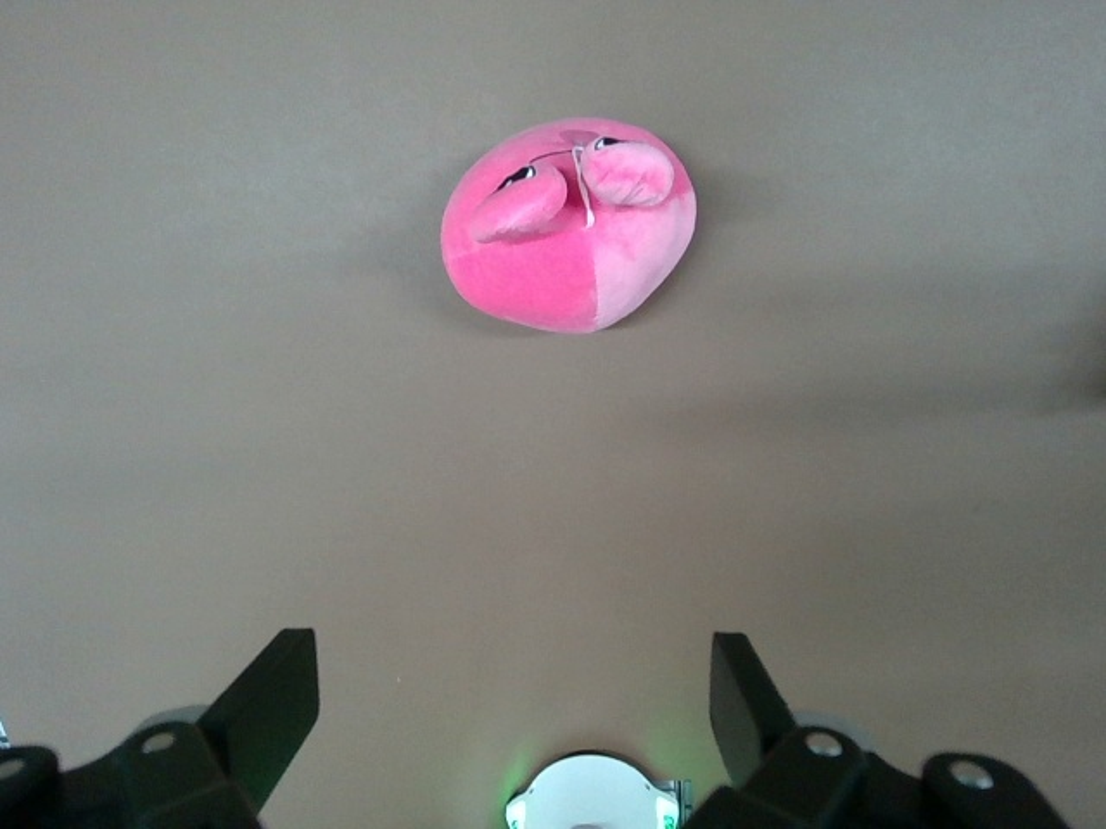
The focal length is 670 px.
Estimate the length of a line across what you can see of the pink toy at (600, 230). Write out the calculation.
Actual span ≈ 16.8 cm
Endpoints: (452, 194), (684, 251)
Apparent span = sqrt((684 - 452)^2 + (251 - 194)^2) = 239 px
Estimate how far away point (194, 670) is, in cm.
70.1
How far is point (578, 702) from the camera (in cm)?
68.8
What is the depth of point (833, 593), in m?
0.645
